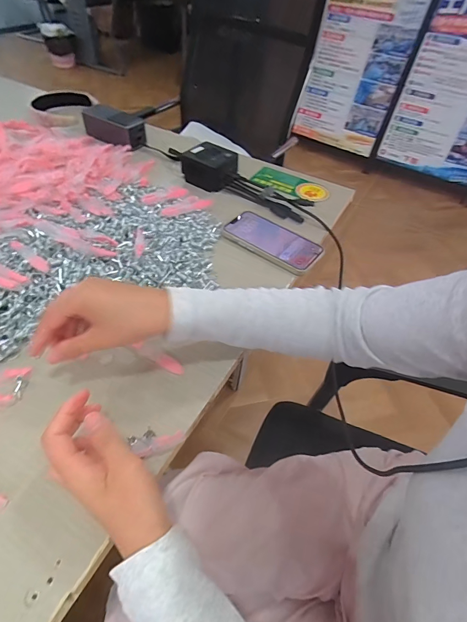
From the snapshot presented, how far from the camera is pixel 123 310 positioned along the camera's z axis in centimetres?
29.2

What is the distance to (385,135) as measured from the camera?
6.588 feet

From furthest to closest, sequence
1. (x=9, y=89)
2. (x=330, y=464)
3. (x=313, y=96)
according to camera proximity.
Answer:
1. (x=313, y=96)
2. (x=9, y=89)
3. (x=330, y=464)

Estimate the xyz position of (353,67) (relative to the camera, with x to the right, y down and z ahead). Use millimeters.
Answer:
(700, -1420, 2042)

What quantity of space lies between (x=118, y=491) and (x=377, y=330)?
238mm

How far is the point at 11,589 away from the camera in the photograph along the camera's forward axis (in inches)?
9.72

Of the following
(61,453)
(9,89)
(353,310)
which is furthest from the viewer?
(9,89)

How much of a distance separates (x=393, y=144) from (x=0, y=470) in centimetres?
230.6

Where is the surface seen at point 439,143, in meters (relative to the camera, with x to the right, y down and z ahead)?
(1.135, -0.920, 1.924)

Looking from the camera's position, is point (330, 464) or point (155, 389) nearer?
point (155, 389)

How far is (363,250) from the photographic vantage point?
5.590 ft

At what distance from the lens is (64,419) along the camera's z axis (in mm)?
260

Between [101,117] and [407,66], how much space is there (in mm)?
1911

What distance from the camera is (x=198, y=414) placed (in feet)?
1.133

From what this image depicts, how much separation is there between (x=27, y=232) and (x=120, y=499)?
14.51 inches

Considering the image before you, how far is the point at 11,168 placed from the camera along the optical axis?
0.582 meters

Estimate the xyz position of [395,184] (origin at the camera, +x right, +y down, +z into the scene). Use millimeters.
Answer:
(932, -726, 2008)

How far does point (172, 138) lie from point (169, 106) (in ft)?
1.994

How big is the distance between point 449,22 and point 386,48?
298 millimetres

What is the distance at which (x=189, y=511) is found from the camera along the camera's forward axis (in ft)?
1.140

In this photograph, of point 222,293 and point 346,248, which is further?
point 346,248

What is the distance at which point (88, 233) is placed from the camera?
0.463m

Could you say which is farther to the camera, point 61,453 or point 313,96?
point 313,96
